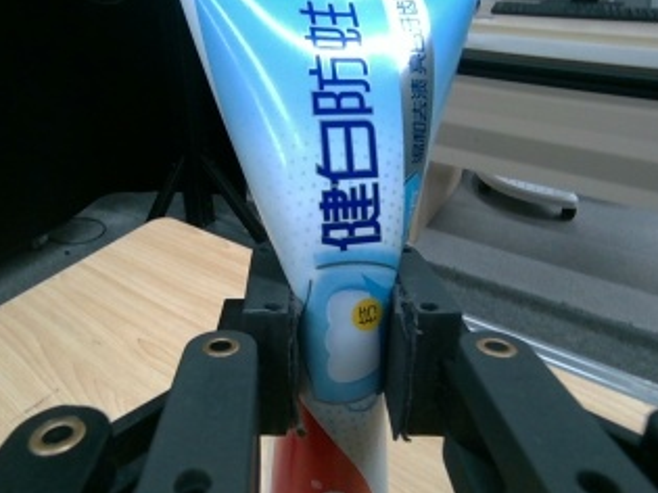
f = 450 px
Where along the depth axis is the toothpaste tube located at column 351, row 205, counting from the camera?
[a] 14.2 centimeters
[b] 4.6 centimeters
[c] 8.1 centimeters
c
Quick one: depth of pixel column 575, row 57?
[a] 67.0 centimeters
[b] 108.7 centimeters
b
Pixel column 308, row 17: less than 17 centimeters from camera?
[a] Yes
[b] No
a
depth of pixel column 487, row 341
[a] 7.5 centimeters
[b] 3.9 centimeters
a
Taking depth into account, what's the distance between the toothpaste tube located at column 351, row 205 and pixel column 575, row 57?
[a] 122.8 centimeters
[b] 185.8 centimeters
a
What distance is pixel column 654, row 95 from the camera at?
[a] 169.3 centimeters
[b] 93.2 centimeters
b
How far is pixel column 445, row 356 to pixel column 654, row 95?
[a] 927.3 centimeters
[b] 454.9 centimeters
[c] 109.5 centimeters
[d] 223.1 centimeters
c
